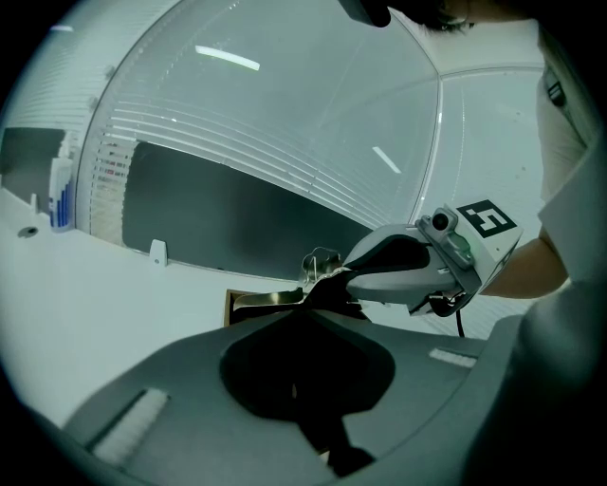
Distance, the dark panel at (218, 214) to pixel (232, 165)? Roughly is fine. Say it as you would aloud.
one hundred seventeen millimetres
How far from the camera would you say the dark panel at (218, 214) is? Roughly is fine. Say it as you would aloud.
three hundred six millimetres
Can you tell how far pixel (307, 126) is from the camera? Roughly is fine. Say it as you would aloud.
three hundred twenty-one millimetres
Check: pixel (203, 230) nearer than 600 millimetres to camera?
yes
I want to know how far pixel (176, 192) is from the camera. Roughly is fine. Say it as you would aloud.
two hundred fifty millimetres
Camera distance of pixel (274, 243)? Roughly is fine. Say it as you would aloud.
three hundred ninety-three millimetres
Would you say pixel (226, 272) or pixel (232, 165) is farther from the camera?
pixel (226, 272)
